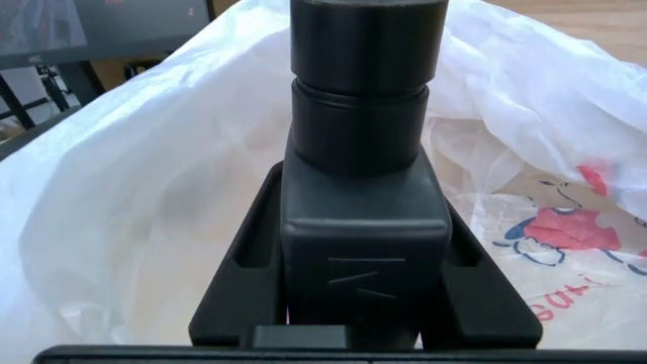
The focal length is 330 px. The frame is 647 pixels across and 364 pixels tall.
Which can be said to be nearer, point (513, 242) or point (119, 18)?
point (513, 242)

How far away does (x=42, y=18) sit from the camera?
39.9cm

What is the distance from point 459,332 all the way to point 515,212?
0.597 feet

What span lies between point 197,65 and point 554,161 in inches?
8.33

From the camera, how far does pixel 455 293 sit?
0.072 m

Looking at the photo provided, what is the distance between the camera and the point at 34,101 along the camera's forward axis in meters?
0.861

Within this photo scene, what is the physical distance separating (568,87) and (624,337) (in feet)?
0.441

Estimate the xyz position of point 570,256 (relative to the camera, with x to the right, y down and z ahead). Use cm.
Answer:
(14.2, 4.2, 18.7)

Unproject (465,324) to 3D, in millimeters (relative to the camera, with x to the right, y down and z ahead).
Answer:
(29, 28, 65)

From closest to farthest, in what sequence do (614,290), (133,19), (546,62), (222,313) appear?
(222,313)
(614,290)
(546,62)
(133,19)

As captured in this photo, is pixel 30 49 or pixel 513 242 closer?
pixel 513 242

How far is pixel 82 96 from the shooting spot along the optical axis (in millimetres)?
476

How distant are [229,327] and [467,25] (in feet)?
0.645

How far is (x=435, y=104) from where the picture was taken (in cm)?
21.5

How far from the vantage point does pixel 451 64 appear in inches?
7.36

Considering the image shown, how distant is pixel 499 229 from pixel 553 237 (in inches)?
1.14

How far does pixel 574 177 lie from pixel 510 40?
0.093 meters

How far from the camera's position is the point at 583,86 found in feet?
0.623

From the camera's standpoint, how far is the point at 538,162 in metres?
0.210

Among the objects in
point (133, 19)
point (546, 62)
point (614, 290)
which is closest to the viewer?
point (614, 290)

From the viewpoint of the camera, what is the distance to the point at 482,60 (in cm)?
19.4

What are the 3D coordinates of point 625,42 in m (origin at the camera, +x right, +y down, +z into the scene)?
(0.289, -0.133, 0.313)
